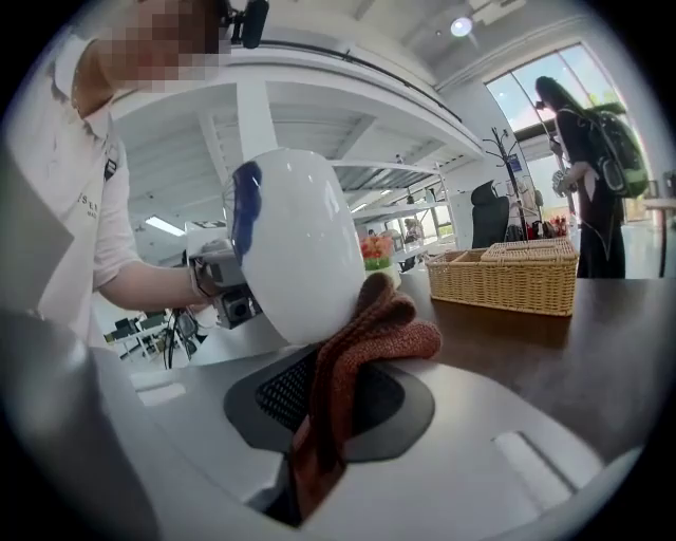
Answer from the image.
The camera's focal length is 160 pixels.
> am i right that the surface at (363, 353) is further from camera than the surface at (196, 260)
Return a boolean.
False
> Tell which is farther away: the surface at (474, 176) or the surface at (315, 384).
I'd go with the surface at (474, 176).
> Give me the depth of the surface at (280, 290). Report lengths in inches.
Maybe 3.0 inches.
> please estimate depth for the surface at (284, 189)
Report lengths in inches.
The surface at (284, 189) sits about 2.7 inches away.
